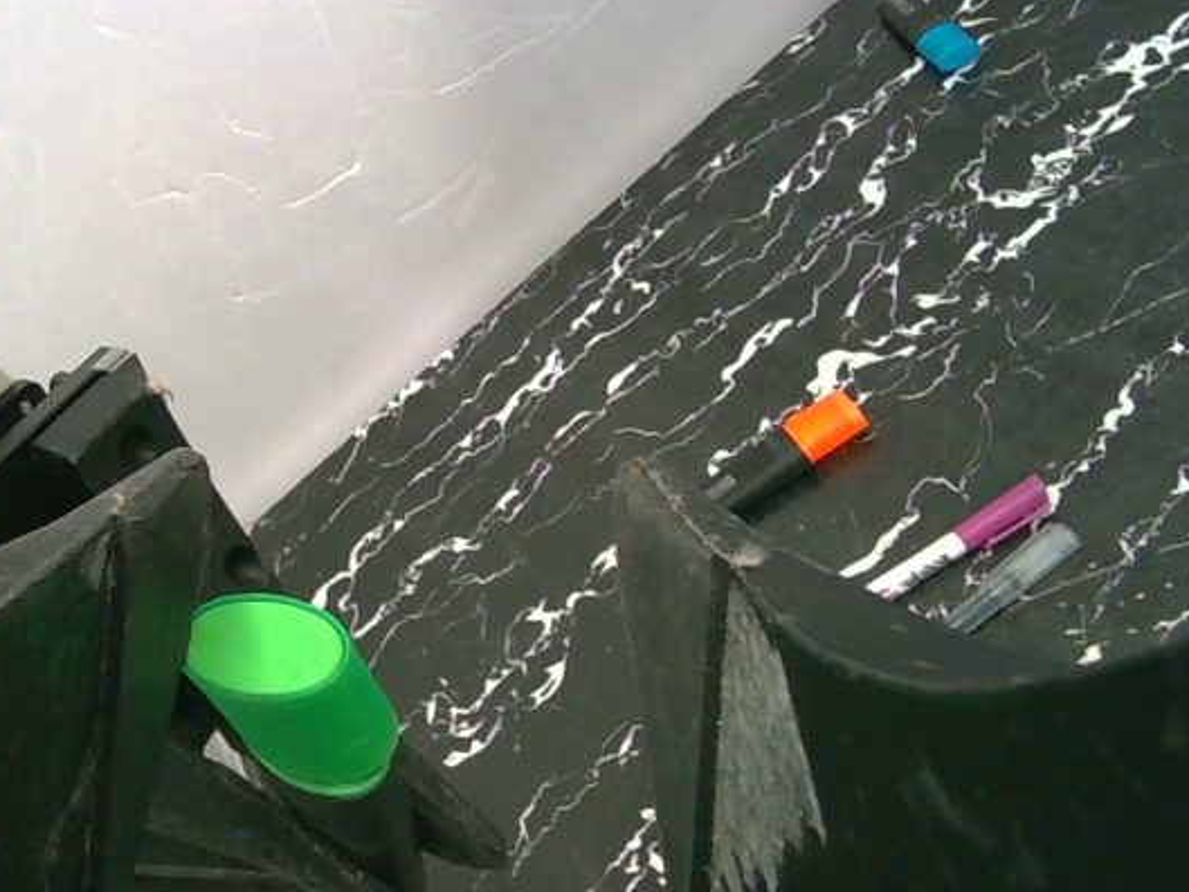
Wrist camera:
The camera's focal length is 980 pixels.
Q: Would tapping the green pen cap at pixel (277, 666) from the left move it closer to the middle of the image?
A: yes
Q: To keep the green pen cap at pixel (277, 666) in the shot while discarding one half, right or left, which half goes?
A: right
